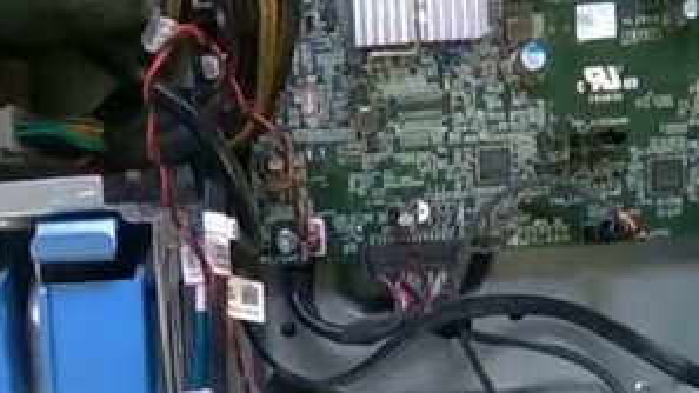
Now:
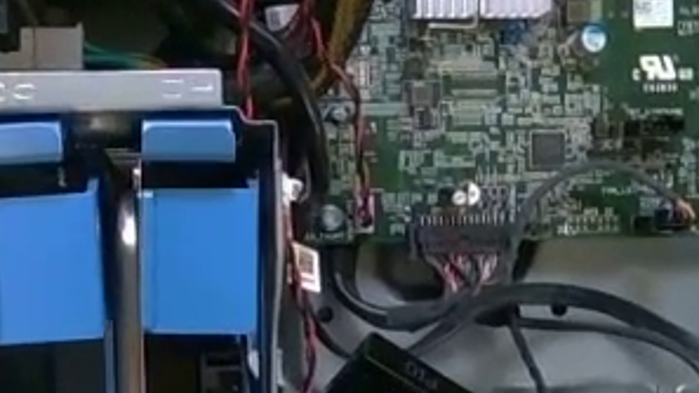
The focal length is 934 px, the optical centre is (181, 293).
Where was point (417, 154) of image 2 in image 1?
[367, 176]
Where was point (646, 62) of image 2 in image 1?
[590, 73]
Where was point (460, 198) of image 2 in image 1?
[407, 219]
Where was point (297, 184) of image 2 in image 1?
[233, 223]
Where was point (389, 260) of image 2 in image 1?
[349, 275]
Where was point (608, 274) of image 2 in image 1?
[562, 278]
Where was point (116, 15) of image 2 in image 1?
[73, 60]
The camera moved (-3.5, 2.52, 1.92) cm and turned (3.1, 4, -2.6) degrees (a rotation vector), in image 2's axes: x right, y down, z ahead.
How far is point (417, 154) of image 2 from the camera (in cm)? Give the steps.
Match in image 1: (367, 176)
Lens distortion: small
With the camera's turn undone = (367, 176) rotated by (-3.1, -4, 2.6) degrees = (303, 235)
Shift in x = 303 - 417 = -114 px
Pixels from centre = 303 - 181 = 122 px
Depth = (focal length * move right - pixels from centre * move ahead) / shift = (934 * (-3.5) - 122 * 1.92) / (-114) = (-3269 - 234.24) / (-114) = -3503.24 / (-114) = 30.7 cm
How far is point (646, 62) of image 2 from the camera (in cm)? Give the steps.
Match in image 1: (590, 73)
Lens distortion: small
With the camera's turn undone = (590, 73) rotated by (-3.1, -4, 2.6) degrees = (519, 148)
Shift in x = 519 - 646 = -127 px
Pixels from centre = 519 - 181 = 338 px
Depth = (focal length * move right - pixels from centre * move ahead) / shift = (934 * (-3.5) - 338 * 1.92) / (-127) = (-3269 - 648.96) / (-127) = -3917.96 / (-127) = 30.9 cm
